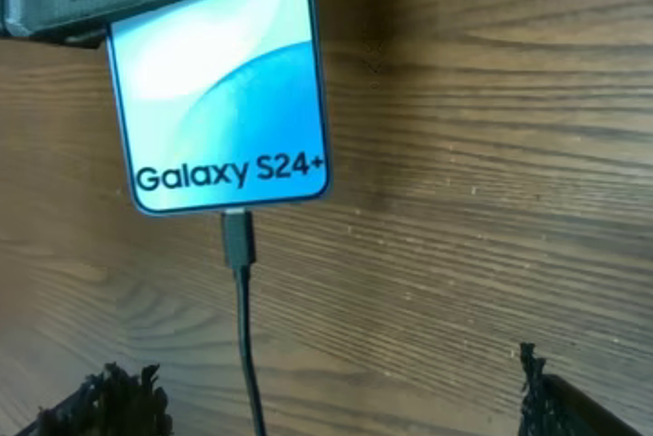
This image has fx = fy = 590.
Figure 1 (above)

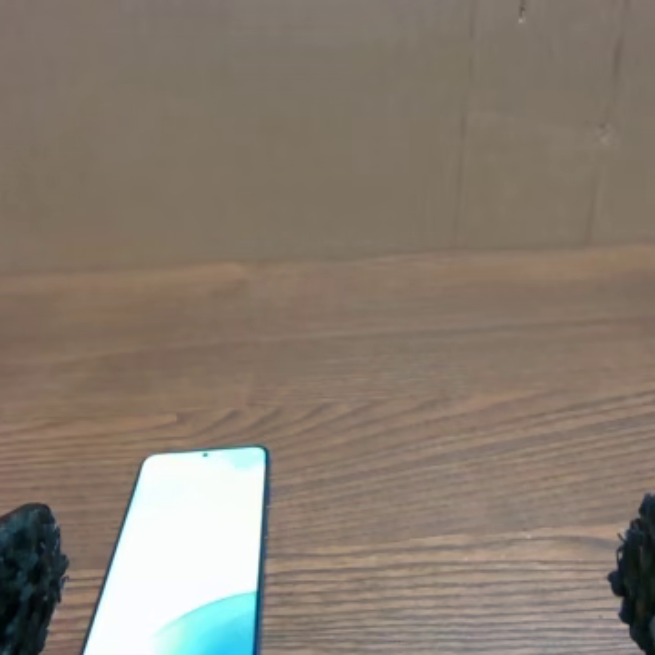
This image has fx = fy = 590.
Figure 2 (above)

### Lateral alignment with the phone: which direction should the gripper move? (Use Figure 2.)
left

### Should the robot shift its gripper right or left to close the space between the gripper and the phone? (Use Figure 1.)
left

